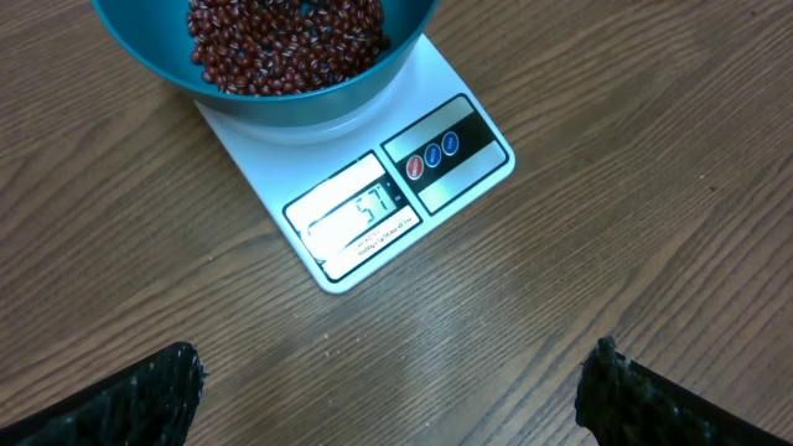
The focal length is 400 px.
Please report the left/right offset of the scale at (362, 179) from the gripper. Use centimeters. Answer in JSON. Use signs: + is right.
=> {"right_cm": -2.2}
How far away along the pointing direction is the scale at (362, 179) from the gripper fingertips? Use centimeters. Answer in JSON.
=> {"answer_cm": 16.6}
